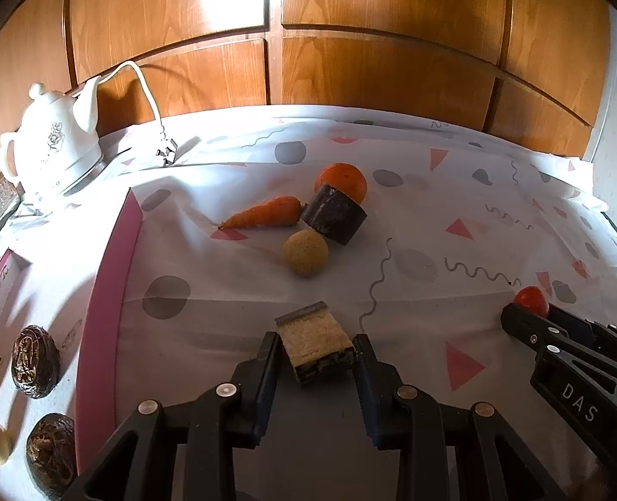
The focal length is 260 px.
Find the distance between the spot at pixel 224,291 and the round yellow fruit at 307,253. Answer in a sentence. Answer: The distance separating the spot at pixel 224,291 and the round yellow fruit at 307,253 is roughly 5.1 cm.
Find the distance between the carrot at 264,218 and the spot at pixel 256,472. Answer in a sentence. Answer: The distance separating the carrot at 264,218 and the spot at pixel 256,472 is roughly 15.0 cm.
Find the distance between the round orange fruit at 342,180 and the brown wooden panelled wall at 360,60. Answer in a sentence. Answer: The distance separating the round orange fruit at 342,180 and the brown wooden panelled wall at 360,60 is roughly 27.9 cm.
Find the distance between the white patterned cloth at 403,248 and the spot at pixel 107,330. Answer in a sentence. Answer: The distance separating the white patterned cloth at 403,248 and the spot at pixel 107,330 is roughly 18.8 cm.
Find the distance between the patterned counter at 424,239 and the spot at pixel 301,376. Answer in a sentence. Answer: The distance separating the patterned counter at 424,239 and the spot at pixel 301,376 is roughly 13.7 cm.
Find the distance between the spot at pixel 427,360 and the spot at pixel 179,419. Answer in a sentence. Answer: The distance separating the spot at pixel 427,360 and the spot at pixel 179,419 is roughly 11.1 cm.
